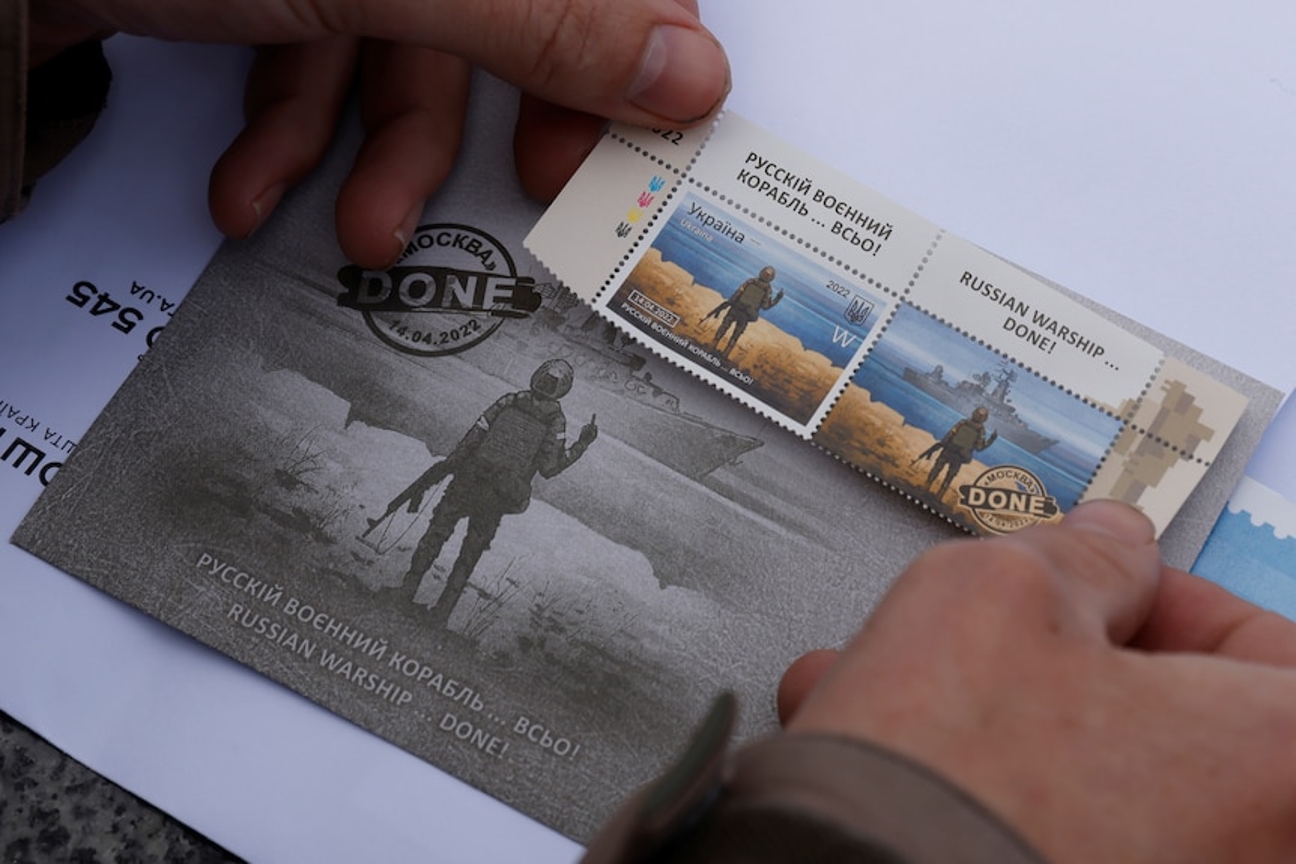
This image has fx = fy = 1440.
Is the gap between the camera and the grey printed postcard at column 475, row 502 smaller than 9 cm? Reply YES or NO.
NO.
Pixel column 660, row 305 — depth?
20.0 cm.
Find the depth of pixel column 1068, row 166.
20.9 cm.
please estimate depth for pixel column 956, row 148
21.0 cm.
How far is pixel column 1158, row 492 from me, looking through this camera?
19.3 cm.
